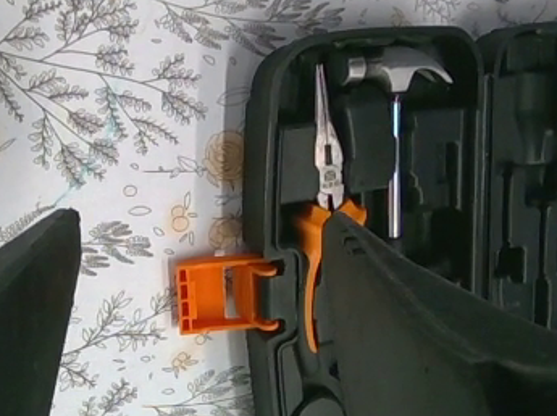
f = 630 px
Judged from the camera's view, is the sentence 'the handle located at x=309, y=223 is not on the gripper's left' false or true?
true
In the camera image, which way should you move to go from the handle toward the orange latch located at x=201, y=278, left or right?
left
